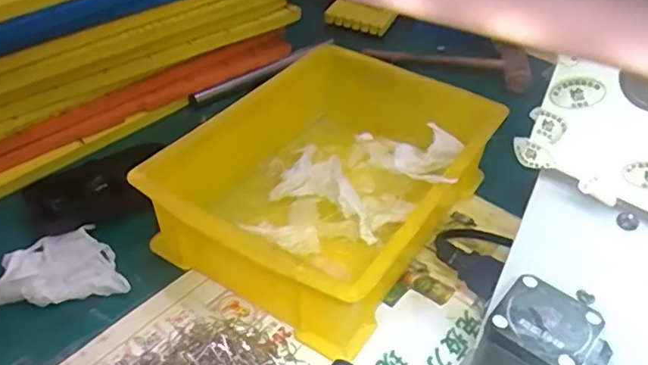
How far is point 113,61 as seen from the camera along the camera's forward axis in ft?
1.582

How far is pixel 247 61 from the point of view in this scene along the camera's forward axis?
0.591 m

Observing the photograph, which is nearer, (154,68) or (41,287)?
(41,287)

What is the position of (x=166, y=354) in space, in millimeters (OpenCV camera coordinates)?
(-96, 105, 350)

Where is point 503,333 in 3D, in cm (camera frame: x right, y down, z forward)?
(7.9, 6.7, 25.4)

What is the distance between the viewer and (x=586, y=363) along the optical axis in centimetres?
24.5

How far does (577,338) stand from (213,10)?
0.424 m

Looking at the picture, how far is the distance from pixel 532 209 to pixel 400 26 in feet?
1.542

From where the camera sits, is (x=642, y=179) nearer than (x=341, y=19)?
Yes

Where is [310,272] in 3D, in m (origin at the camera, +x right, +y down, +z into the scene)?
(-0.007, 0.050, 0.322)

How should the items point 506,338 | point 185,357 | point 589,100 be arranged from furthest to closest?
point 185,357, point 506,338, point 589,100

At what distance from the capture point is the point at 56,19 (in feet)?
1.409

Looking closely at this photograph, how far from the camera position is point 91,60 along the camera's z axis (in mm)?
469

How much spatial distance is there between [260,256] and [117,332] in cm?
12.0

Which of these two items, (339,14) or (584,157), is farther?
(339,14)

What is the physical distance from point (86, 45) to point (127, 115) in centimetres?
8.2

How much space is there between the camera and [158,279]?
1.321 ft

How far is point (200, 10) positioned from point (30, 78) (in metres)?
0.162

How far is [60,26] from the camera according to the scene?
43.5cm

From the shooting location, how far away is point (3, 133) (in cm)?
44.4

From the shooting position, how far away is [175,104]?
0.550 m

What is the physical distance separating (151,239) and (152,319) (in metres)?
0.064

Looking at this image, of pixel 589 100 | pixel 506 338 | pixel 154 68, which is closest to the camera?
pixel 589 100
